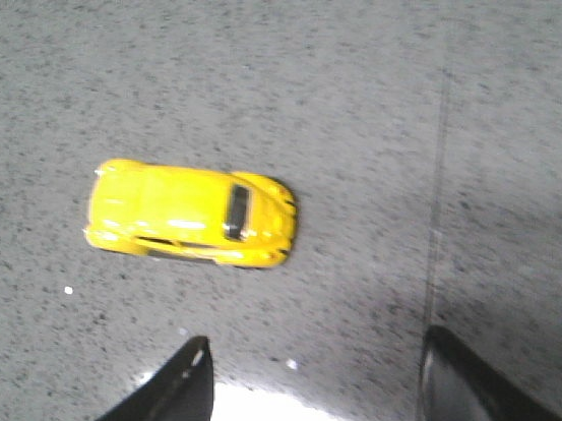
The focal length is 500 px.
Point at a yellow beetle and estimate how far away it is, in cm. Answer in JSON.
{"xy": [149, 208], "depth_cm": 23.9}
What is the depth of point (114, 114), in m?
0.291
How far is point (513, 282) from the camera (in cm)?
23.7
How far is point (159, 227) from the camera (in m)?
0.236
